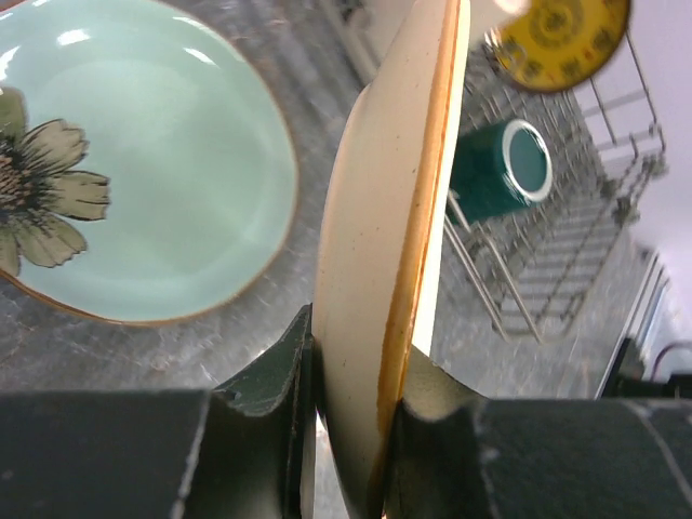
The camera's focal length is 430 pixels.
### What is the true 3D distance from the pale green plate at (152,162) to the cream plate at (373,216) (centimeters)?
22.0

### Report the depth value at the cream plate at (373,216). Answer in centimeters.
8.6

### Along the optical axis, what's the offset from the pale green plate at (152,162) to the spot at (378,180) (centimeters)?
-17.2

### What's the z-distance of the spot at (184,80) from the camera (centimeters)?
26.7

